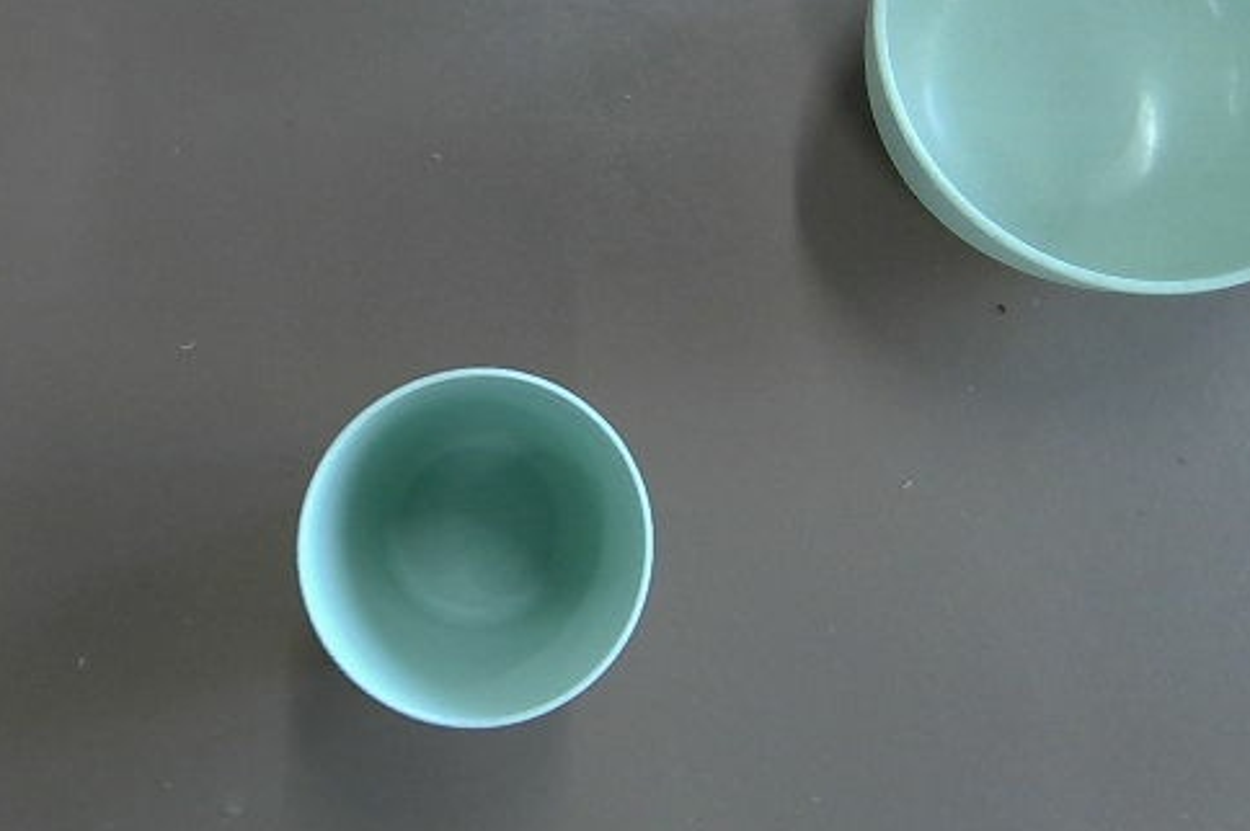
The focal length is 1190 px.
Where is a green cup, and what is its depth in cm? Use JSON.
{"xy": [473, 545], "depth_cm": 33.6}
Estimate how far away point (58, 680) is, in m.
0.336
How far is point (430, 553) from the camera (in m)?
0.336
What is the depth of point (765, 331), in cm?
34.6
